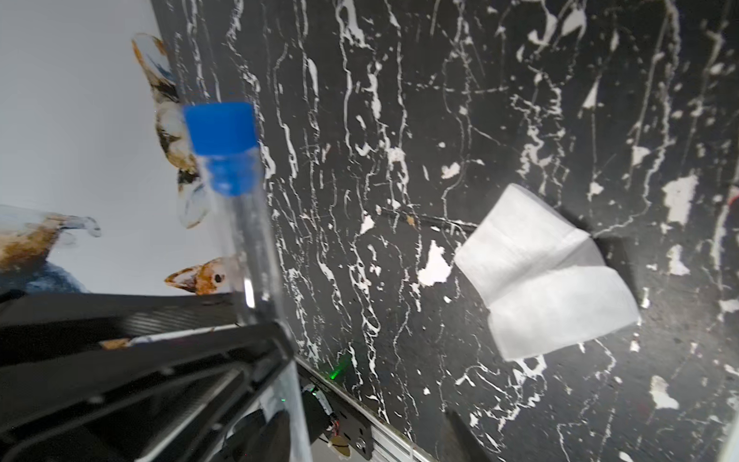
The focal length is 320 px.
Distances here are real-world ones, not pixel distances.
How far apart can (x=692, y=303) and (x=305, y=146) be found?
29.4 centimetres

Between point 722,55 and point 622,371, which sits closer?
point 722,55

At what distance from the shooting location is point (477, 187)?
206 mm

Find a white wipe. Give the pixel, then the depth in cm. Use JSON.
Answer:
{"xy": [544, 272], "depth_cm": 18.7}

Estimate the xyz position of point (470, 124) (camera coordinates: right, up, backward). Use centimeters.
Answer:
(6.2, 6.1, -19.7)

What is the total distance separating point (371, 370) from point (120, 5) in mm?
592

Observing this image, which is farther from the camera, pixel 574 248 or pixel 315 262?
pixel 315 262

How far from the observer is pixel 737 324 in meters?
0.141

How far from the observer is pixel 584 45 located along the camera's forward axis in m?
0.150

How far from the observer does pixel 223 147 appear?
2.83 inches

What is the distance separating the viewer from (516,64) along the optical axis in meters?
0.171

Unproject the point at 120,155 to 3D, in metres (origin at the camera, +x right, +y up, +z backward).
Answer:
(-0.387, 0.108, -0.494)

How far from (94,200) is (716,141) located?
656 millimetres

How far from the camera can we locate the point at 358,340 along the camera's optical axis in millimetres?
361

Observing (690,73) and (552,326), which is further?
(552,326)

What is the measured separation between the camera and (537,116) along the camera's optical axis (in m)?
0.171

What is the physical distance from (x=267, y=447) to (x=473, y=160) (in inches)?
7.14

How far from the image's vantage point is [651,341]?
0.165 metres
